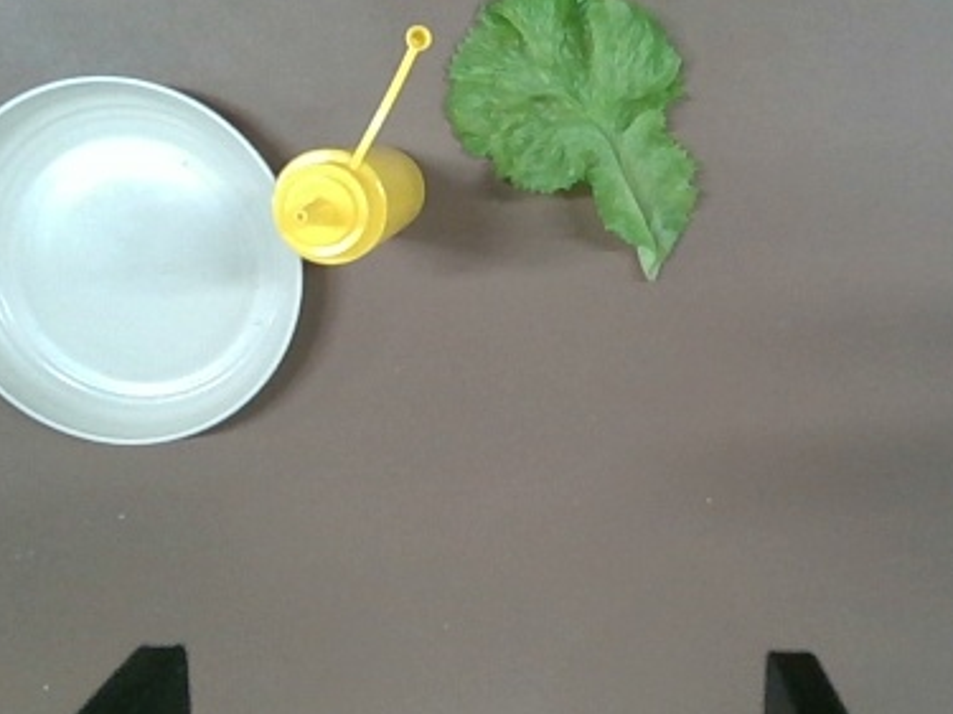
need width of the leaf @ column 562, row 72
=> Something like 14 cm.
Measure how far the yellow squeeze bottle @ column 344, row 199 and the leaf @ column 562, row 72 are from each other.
=> Roughly 17 cm.
